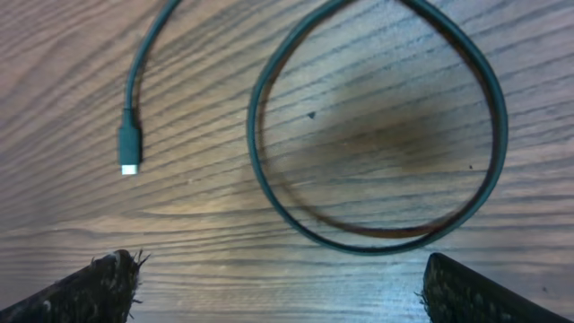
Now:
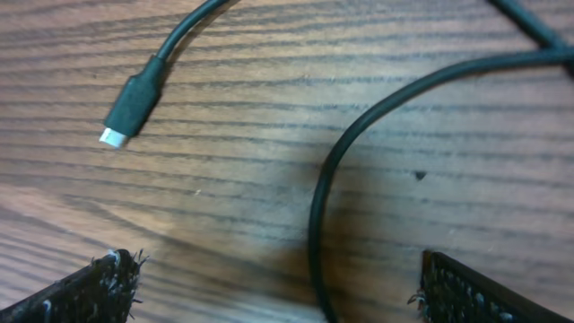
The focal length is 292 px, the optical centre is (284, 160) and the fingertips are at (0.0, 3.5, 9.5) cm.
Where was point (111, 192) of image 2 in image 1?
[144, 201]
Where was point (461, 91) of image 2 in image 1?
[317, 44]
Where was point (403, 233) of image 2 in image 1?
[316, 159]
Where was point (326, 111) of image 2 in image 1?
[239, 97]
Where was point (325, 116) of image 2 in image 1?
[239, 101]
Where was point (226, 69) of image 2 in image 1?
[170, 96]
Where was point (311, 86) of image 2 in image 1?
[223, 84]
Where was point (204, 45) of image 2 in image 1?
[150, 85]
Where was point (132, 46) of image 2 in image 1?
[110, 105]
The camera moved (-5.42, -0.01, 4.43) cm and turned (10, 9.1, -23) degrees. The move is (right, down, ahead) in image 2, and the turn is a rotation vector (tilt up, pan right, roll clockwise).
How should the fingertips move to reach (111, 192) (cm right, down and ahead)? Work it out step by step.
Match in image 1: (144, 201)
Lens distortion: small
Without the rotation = (144, 201) rotated by (-10, -9.1, 23) degrees = (62, 184)
Disparity in x = 62 − 111 = -49 px
Pixels from centre = 62 − 284 = -222 px
Depth = (focal length × move right − pixels from centre × move ahead) / disparity = (292 × (-5.42) − (-222) × 4.43) / (-49) = (-1582.64 − (-983.46)) / (-49) = -599.18 / (-49) = 12.2 cm
Right of the camera = (x − centre x) × depth / focal length = (111 − 284) × 12.2 / 292 = -7.2 cm
Down from the camera = (y − centre y) × depth / focal length = (192 − 160) × 12.2 / 292 = 1.3 cm
From the fingertips = (right, down, depth) − fingertips = (-7.2, 1.3, 12.2) − (0.0, 3.5, 9.5) = (-7.2, -2.2, 2.7) cm
Is that point where the fingertips would close? no
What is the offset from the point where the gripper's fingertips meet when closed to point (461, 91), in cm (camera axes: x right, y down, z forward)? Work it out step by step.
Match in image 1: (317, 44)
Lens distortion: small
Without the rotation = (317, 44) rotated by (-10, -9.1, 23) degrees = (301, 111)
Disparity in x = 301 − 461 = -160 px
Pixels from centre = 301 − 284 = 17 px
Depth = (focal length × move right − pixels from centre × move ahead) / disparity = (292 × (-5.42) − 17 × 4.43) / (-160) = (-1582.64 − 75.31) / (-160) = -1657.95 / (-160) = 10.4 cm
Right of the camera = (x − centre x) × depth / focal length = (461 − 284) × 10.4 / 292 = 6.3 cm
Down from the camera = (y − centre y) × depth / focal length = (91 − 160) × 10.4 / 292 = -2.5 cm
From the fingertips = (right, down, depth) − fingertips = (6.3, -2.5, 10.4) − (0.0, 3.5, 9.5) = (6.3, -6.0, 0.9) cm
Is that point where the fingertips would close? no
